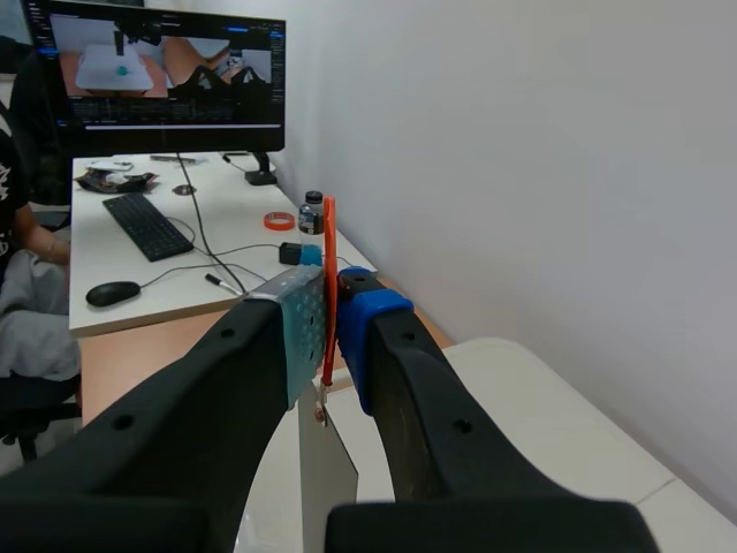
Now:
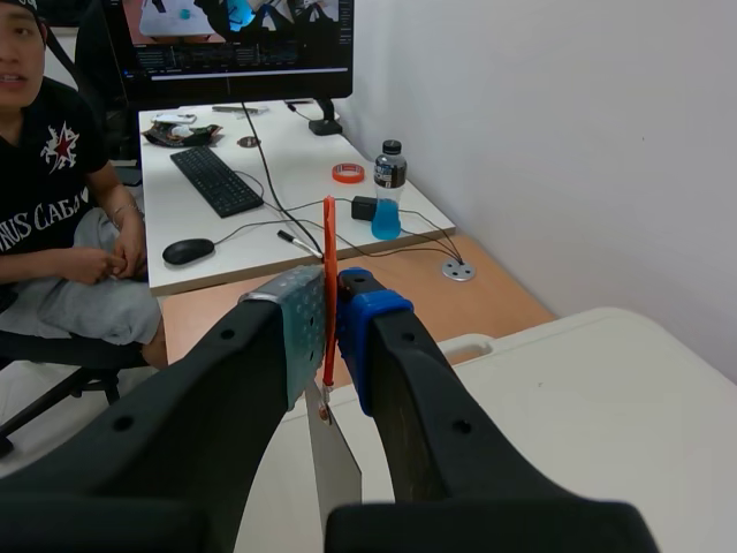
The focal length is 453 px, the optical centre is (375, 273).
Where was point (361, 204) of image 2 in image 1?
[288, 249]
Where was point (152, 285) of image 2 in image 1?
[72, 326]
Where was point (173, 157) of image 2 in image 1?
[105, 202]
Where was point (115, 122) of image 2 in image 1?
[50, 167]
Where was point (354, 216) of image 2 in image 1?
[281, 260]
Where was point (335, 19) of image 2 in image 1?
[268, 81]
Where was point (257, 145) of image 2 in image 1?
[191, 193]
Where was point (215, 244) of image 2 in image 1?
[142, 287]
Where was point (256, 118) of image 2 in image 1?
[193, 167]
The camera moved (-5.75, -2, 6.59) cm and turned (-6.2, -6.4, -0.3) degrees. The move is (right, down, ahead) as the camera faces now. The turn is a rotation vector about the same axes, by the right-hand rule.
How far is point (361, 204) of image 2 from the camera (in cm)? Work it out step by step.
Same point in image 1: (288, 249)
Lens distortion: small
Corrected for the turn = (288, 249) rotated by (6.2, 6.4, 0.3) degrees = (339, 200)
Parallax in x = 339 - 361 = -22 px
Pixels from centre = 339 - 375 = -36 px
Depth = (focal length × move right - pixels from centre × move ahead) / parallax = (453 × (-5.75) - (-36) × 6.59) / (-22) = (-2604.75 - (-237.24)) / (-22) = -2367.51 / (-22) = 107.6 cm
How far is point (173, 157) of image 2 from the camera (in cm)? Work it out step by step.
Same point in image 1: (105, 202)
Lens distortion: small
Corrected for the turn = (105, 202) rotated by (6.2, 6.4, 0.3) degrees = (165, 155)
Parallax in x = 165 - 173 = -8 px, too small to triangulate
Depth ≈ 127.3 cm
